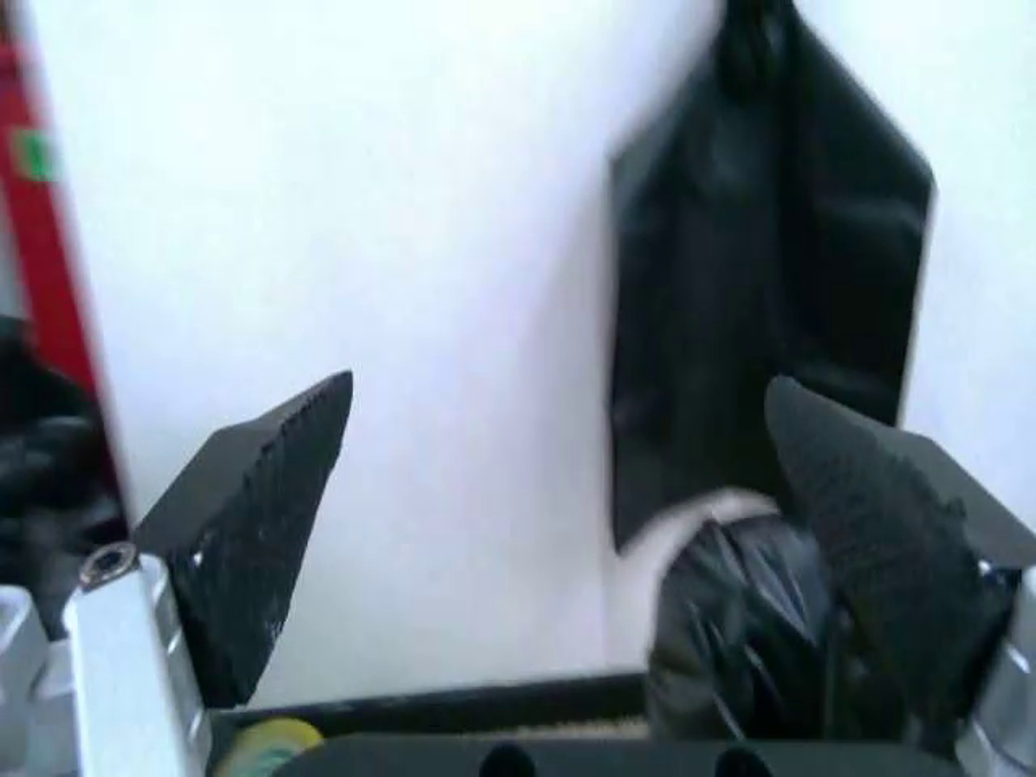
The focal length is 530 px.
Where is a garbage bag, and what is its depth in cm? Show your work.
Pixel: (771, 195)
Endpoints: (616, 273), (916, 276)
Apparent span = sqrt((916 - 616)^2 + (276 - 273)^2) = 300 px
Real span: about 24.3 cm
Distance = focal length * real span / apparent span = 530 * 24.3 / 300 = 42.9 cm
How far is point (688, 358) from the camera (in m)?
0.488
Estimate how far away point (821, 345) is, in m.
0.472
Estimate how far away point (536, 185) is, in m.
0.466
